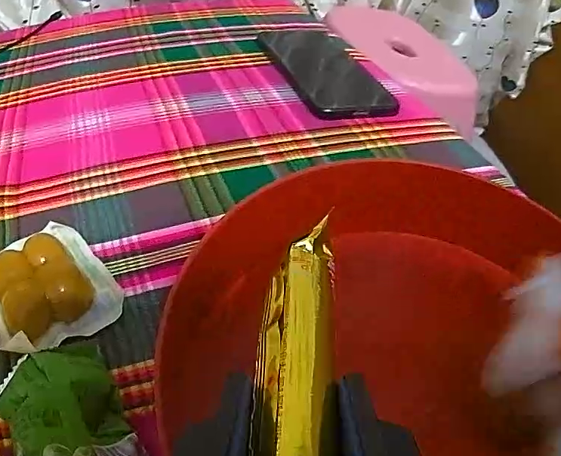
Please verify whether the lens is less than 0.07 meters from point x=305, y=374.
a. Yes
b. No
b. No
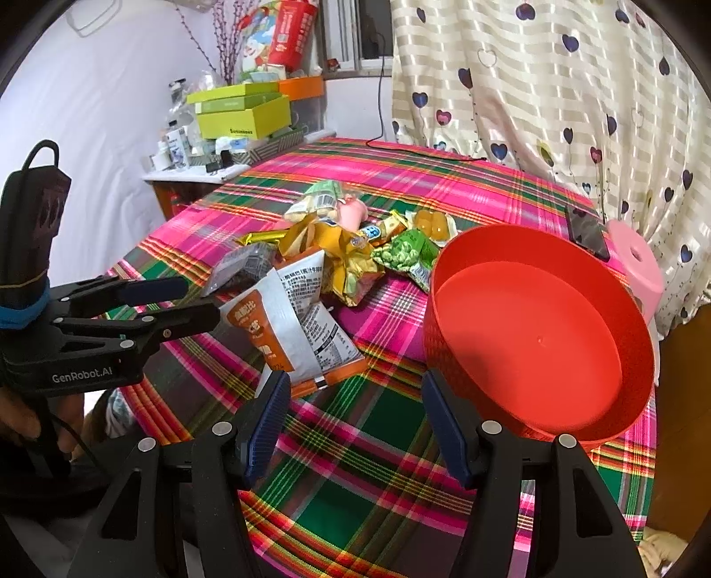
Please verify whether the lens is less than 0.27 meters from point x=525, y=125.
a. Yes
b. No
b. No
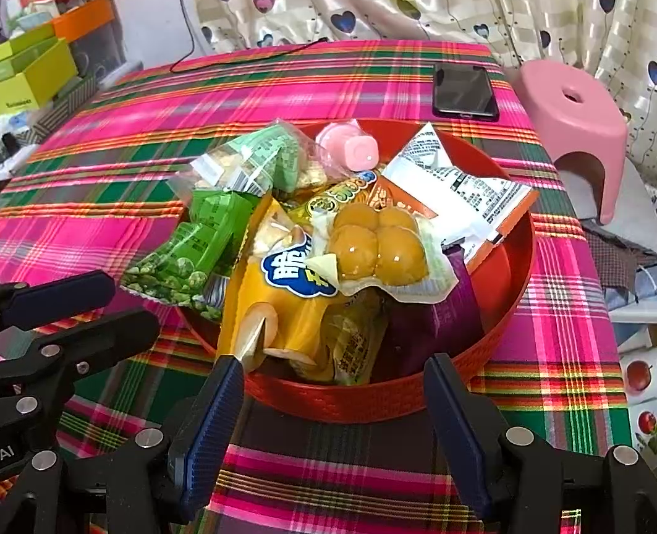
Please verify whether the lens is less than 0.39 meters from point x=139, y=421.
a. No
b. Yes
b. Yes
